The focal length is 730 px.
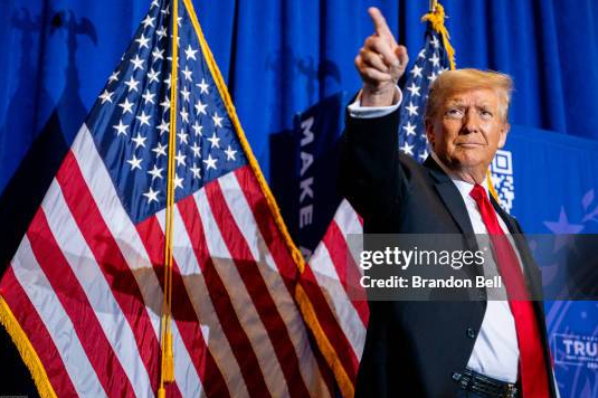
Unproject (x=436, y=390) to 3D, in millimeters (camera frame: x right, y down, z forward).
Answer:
(234, 326, 1248)

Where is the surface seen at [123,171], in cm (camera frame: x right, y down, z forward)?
(-53, -8, 219)

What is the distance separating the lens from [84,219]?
6.88 feet

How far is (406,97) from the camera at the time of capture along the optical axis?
273 centimetres

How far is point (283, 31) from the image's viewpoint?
303cm

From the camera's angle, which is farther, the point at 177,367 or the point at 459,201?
the point at 177,367

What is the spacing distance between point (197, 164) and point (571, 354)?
5.07 feet

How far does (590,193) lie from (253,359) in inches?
63.1

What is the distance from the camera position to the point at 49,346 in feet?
6.49

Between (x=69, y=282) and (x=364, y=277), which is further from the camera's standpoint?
(x=69, y=282)

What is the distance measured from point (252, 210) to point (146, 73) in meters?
0.55

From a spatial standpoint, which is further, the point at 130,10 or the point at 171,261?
the point at 130,10

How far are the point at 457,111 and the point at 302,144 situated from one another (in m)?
1.20

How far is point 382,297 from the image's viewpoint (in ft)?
4.53

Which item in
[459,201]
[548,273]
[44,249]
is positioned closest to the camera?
[459,201]

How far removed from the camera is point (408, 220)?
1327 mm

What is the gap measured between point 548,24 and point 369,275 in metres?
2.71

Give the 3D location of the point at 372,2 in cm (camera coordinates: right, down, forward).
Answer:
(33, -88, 328)

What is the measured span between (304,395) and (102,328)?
0.67 metres

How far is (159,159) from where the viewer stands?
2255 mm

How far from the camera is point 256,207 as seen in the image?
93.4 inches

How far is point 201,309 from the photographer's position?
2190 millimetres

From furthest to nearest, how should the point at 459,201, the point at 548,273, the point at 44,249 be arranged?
the point at 548,273, the point at 44,249, the point at 459,201
